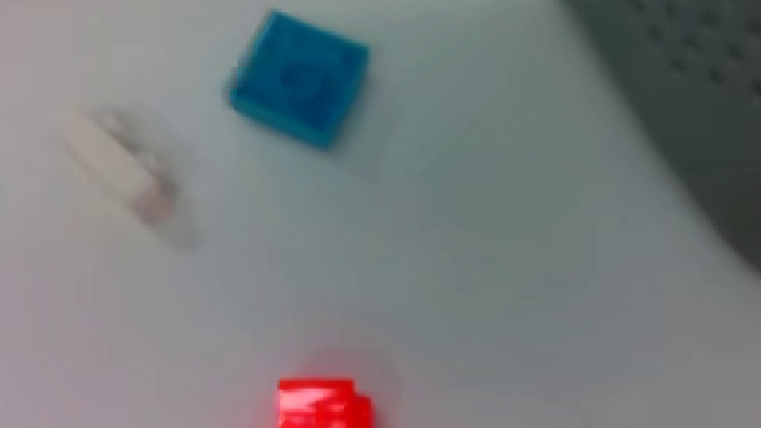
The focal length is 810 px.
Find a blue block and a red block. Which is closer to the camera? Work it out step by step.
Blue block: at (300, 76), depth ≈ 22.8 cm
Red block: at (322, 423), depth ≈ 18.5 cm
Comparison: 18.5 < 22.8
Closer to the camera: red block
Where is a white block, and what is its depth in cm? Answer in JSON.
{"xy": [124, 160], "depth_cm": 21.8}
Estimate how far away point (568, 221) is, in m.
0.226
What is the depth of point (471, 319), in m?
0.214
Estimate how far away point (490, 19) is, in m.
0.252
